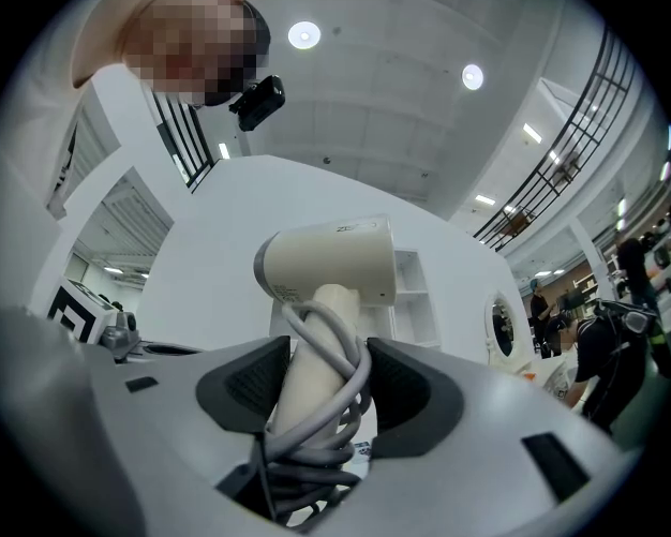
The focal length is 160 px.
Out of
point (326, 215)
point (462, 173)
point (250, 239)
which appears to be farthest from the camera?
point (462, 173)

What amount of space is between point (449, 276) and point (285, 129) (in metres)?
4.655

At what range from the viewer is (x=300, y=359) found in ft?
0.270

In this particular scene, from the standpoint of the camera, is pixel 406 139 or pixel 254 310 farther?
pixel 406 139

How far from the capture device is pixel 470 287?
4.022 ft

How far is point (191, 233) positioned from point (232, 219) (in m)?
0.399

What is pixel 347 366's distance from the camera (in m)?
0.078

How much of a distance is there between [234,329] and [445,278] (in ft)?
5.248

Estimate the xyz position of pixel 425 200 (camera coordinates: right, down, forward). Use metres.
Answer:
(2.914, -2.172, 4.643)

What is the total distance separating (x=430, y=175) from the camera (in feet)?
13.002

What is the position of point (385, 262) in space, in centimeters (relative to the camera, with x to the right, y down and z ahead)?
(2.9, -0.4, 9.1)

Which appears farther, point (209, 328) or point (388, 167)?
point (388, 167)

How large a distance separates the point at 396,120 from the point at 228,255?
4.502 m

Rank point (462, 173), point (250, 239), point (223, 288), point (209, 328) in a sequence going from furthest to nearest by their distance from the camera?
point (462, 173)
point (250, 239)
point (223, 288)
point (209, 328)

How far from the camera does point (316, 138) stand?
343.6 centimetres

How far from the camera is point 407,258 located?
3.673 feet

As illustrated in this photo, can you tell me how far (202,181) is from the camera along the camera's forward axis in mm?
1523

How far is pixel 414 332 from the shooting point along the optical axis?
101.5 cm

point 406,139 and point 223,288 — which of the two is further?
point 406,139

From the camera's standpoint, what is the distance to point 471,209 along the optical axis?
150.57 inches

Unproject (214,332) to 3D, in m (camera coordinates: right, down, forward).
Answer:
(-0.694, 0.378, 0.772)

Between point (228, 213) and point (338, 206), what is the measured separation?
3.369ft

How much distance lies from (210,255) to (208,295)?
33.2cm
